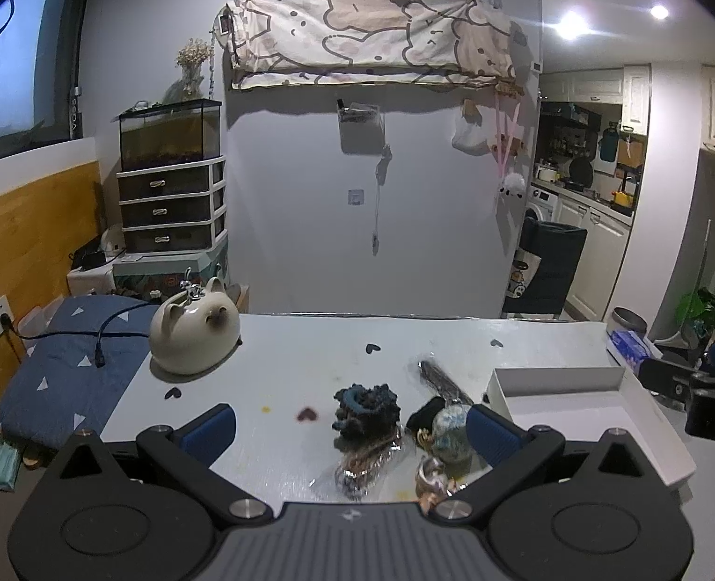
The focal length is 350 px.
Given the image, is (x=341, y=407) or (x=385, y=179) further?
(x=385, y=179)

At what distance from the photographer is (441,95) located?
3.496ft

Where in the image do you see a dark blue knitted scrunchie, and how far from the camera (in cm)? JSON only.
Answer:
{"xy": [365, 405], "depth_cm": 42.6}

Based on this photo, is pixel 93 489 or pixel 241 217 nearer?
pixel 93 489

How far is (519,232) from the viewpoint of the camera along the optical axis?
1317mm

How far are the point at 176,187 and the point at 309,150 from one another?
46.5 cm

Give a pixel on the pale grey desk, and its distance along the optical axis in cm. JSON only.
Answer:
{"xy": [295, 358], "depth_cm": 59.0}

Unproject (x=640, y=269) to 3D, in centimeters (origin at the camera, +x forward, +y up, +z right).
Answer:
(159.6, 18.3, 170.7)

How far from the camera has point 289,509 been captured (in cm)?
5.6

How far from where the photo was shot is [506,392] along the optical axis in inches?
20.65

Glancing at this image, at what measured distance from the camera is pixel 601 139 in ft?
7.672

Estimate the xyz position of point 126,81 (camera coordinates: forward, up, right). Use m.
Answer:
(0.919, 0.820, -0.848)

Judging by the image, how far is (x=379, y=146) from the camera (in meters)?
1.147

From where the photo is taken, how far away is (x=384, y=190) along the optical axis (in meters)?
1.222

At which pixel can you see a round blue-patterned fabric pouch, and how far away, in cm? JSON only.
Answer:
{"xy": [449, 434], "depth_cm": 38.1}

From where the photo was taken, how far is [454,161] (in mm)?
1180

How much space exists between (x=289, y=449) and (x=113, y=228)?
1101mm

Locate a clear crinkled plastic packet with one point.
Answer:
[368, 461]

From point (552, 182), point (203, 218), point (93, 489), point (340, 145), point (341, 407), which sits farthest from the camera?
point (552, 182)

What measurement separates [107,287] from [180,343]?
70.4 centimetres

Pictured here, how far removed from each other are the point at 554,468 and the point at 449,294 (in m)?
1.377
